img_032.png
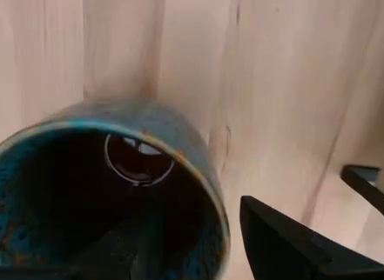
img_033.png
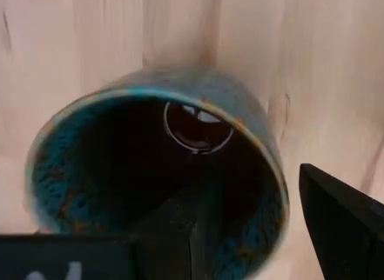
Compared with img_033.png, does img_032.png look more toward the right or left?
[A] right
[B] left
A
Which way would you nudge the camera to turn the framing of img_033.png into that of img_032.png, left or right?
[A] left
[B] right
B
